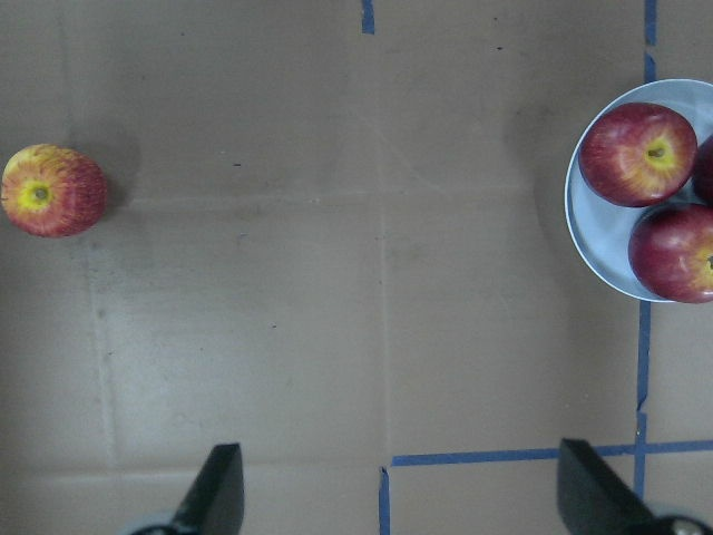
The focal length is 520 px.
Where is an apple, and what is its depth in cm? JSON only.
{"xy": [52, 195], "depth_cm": 37.7}
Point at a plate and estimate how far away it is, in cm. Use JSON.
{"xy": [599, 225], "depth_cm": 44.9}
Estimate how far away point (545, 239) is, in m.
0.455
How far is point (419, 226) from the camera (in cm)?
45.1
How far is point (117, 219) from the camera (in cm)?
44.2
